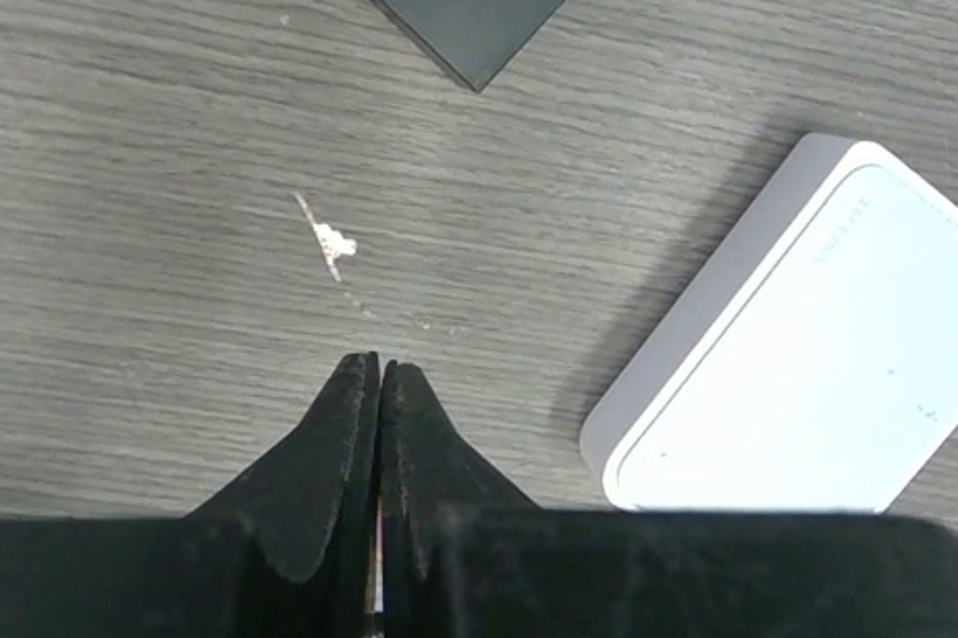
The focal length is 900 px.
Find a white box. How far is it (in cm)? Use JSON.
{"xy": [819, 335], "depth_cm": 21.0}
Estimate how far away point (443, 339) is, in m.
0.226
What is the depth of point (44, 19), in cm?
19.9
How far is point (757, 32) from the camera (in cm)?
21.3
